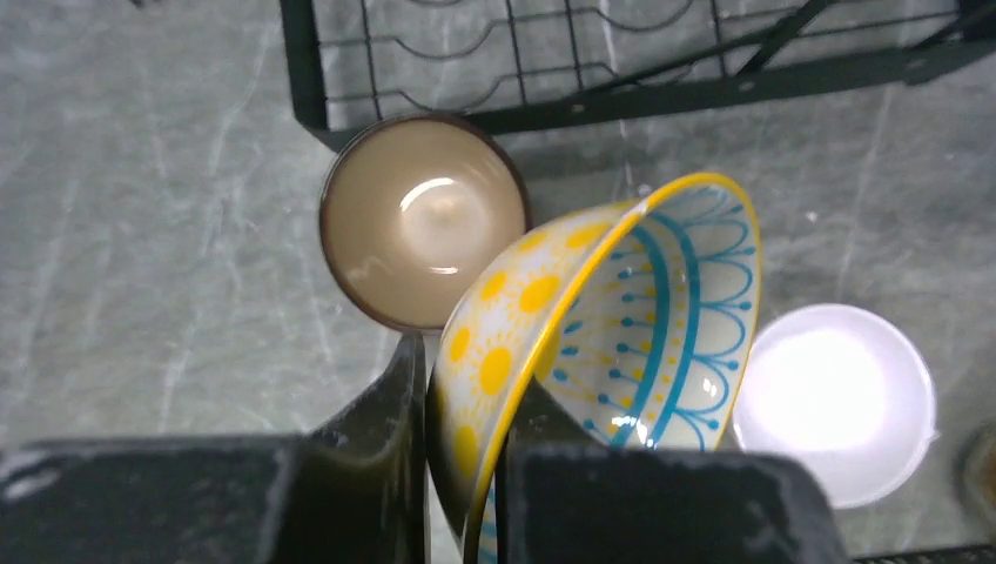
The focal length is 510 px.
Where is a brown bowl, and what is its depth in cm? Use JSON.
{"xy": [423, 212], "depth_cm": 30.5}
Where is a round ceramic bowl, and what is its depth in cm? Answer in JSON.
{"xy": [610, 308], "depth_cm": 17.3}
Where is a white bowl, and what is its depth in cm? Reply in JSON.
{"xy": [835, 410], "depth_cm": 32.2}
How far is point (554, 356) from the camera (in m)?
0.172
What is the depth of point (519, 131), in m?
0.310
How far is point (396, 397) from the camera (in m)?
0.094
